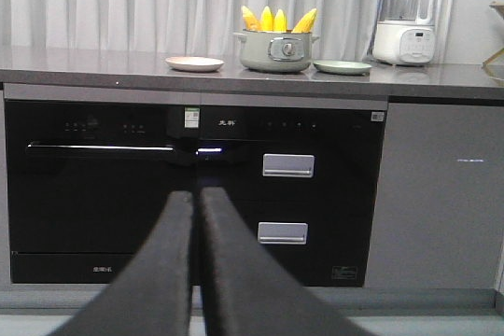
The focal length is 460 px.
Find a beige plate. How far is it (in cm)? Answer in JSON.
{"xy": [195, 63], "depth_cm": 158.4}
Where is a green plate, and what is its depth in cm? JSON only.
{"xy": [342, 67], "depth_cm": 152.2}
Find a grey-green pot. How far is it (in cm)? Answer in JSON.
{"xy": [276, 52], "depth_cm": 145.7}
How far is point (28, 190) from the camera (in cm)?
141.3
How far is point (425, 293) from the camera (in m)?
1.599
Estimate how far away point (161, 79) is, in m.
1.374
